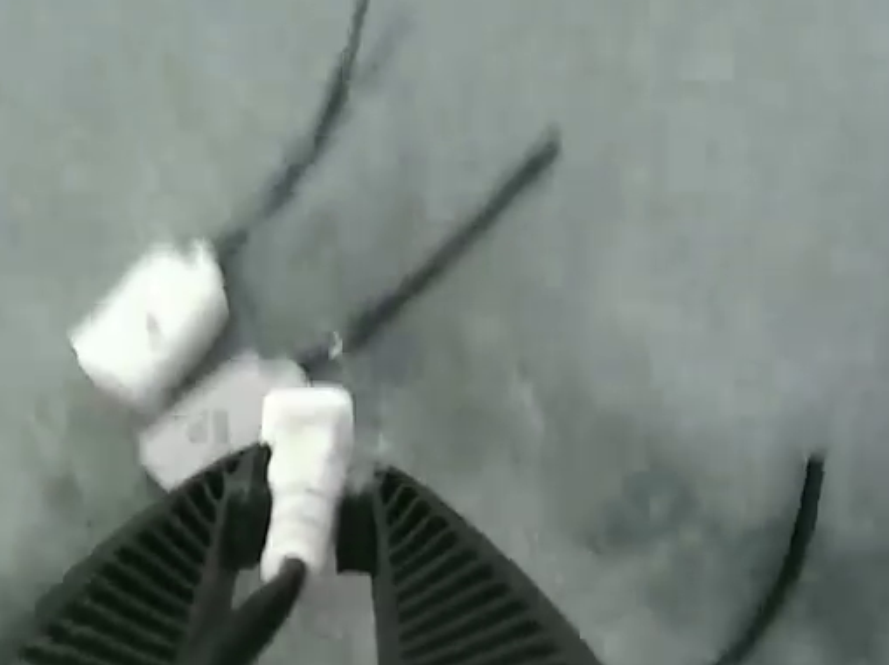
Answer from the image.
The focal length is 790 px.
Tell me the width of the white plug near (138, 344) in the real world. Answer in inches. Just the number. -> 1.5
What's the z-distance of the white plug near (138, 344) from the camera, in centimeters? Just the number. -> 25.8
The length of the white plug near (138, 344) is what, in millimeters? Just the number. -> 58
